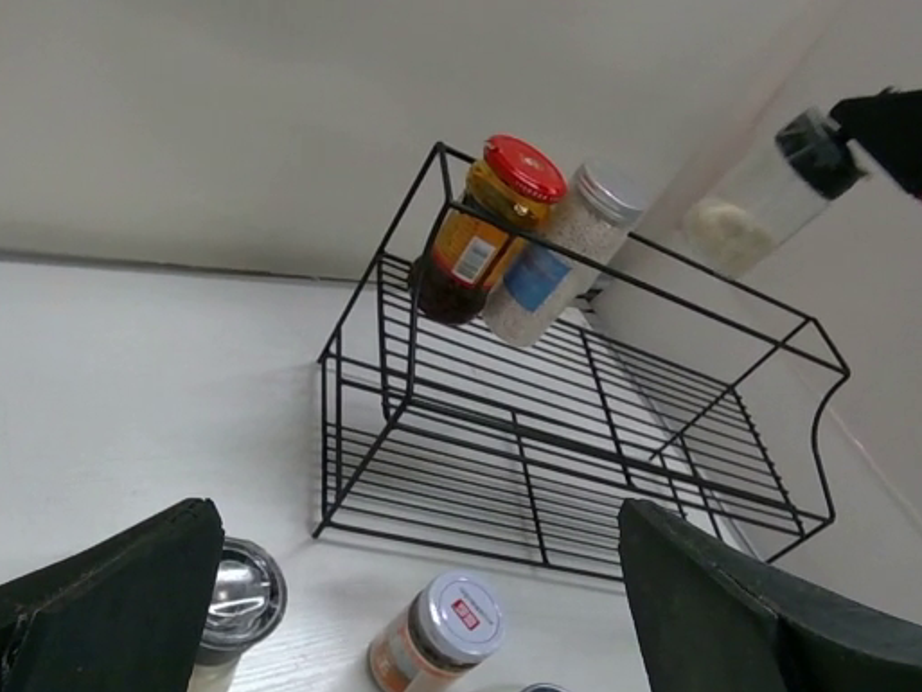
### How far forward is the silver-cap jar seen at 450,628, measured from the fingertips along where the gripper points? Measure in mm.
103 mm

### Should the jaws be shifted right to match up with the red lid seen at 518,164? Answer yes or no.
yes

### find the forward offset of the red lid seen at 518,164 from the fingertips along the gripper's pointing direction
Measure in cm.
36.0 cm

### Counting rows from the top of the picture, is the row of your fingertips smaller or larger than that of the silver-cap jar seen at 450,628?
smaller

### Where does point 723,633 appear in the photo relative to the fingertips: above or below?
below

